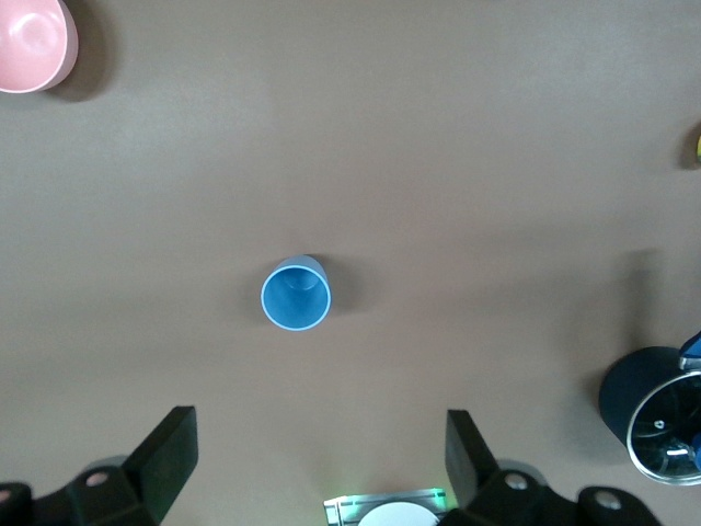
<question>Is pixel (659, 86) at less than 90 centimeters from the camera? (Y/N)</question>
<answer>Y</answer>
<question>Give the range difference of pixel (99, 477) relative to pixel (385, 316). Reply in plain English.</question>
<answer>Around -49.9 centimeters, I think.</answer>
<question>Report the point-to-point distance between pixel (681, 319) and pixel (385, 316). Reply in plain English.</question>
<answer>Somewhere around 42.6 centimeters.</answer>
